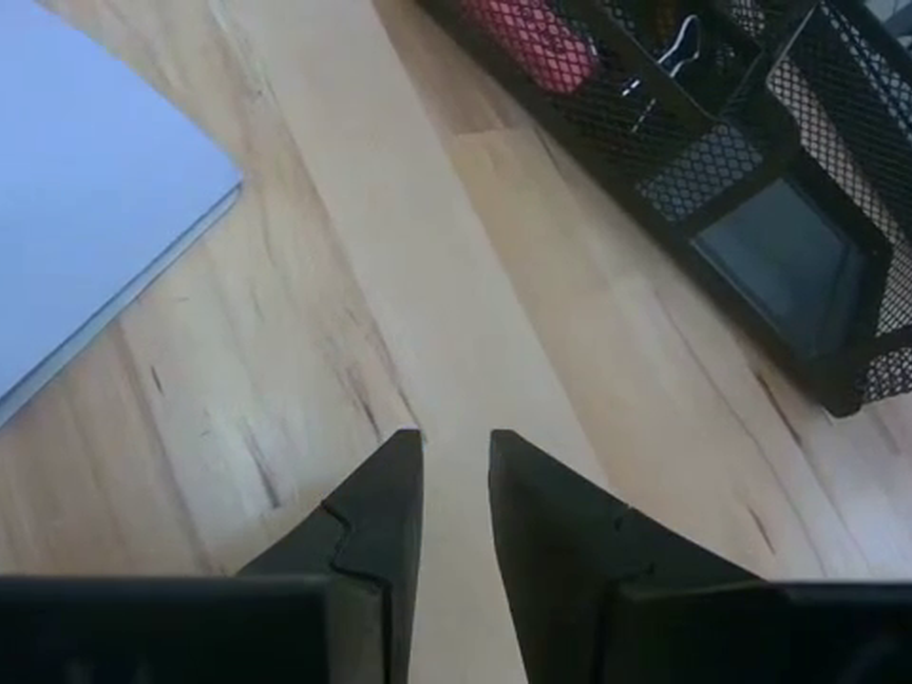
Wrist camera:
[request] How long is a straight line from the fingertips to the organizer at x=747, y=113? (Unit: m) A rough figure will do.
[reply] roughly 0.13 meters
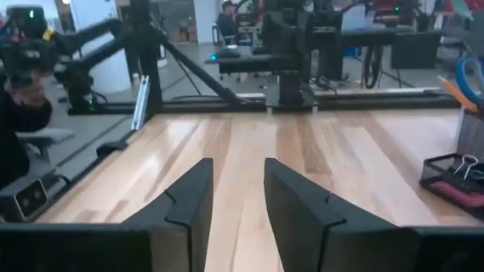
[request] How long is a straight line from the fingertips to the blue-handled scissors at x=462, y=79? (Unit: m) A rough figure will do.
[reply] roughly 0.40 meters
